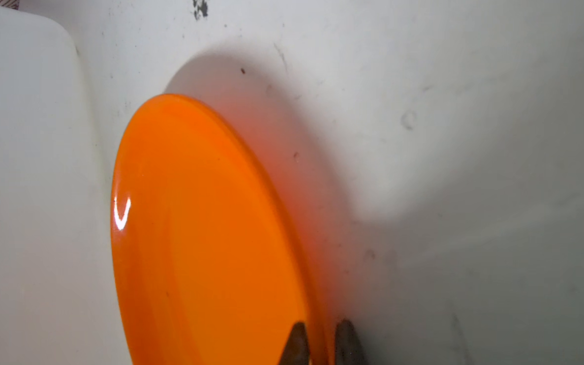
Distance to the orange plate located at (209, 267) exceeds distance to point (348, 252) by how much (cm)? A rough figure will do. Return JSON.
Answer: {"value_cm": 5}
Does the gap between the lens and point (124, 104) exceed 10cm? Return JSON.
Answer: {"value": true}
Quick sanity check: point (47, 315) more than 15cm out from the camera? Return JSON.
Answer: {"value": true}
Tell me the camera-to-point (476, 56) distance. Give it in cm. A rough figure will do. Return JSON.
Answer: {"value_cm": 6}
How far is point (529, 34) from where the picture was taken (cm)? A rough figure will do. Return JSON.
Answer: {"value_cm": 6}
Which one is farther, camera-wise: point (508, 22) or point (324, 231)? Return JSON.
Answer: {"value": "point (324, 231)"}
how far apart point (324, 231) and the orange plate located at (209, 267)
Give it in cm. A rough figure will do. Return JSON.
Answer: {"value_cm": 6}
